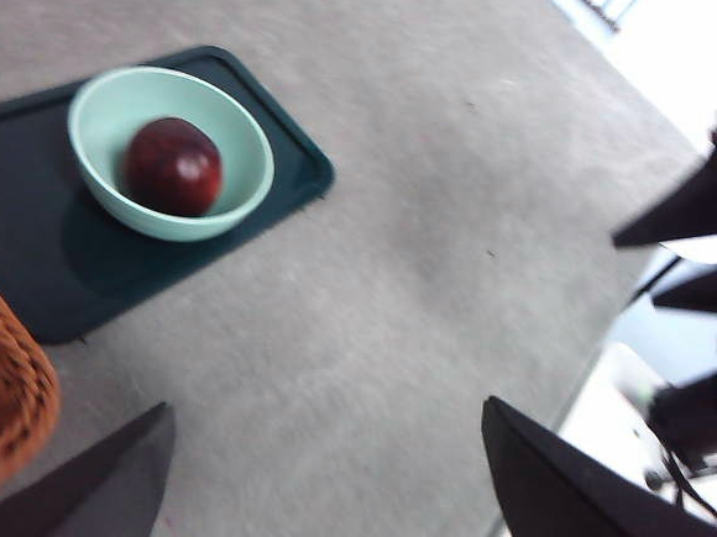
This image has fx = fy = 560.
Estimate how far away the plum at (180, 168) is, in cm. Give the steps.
Real size ≈ 6.1 cm
Edge pixels: (127, 149), (222, 184)
Apparent size = √((222 − 127)² + (184 − 149)²) = 101 px
Depth = focal length × real size ÷ apparent size = 560 × 6.1 ÷ 101 = 33.8 cm
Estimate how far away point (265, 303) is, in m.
0.387
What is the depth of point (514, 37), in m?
0.738
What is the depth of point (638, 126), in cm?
76.3
